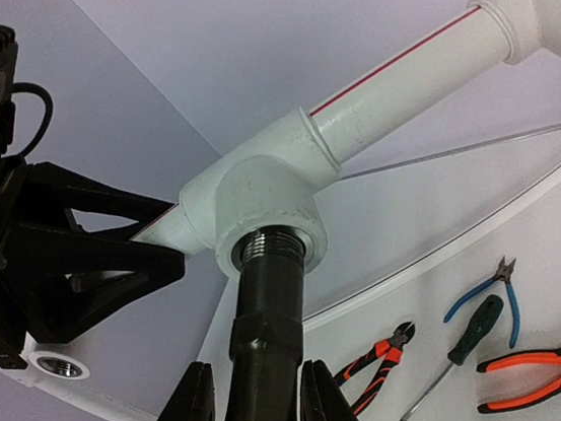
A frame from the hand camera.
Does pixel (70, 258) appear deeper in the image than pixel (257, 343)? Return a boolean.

True

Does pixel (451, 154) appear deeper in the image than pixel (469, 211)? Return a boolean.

True

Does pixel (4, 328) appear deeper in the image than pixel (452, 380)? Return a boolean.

False

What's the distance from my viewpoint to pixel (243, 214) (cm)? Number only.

10.8

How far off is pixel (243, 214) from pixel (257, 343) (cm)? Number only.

4.2

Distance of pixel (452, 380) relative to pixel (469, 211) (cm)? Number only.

26.3

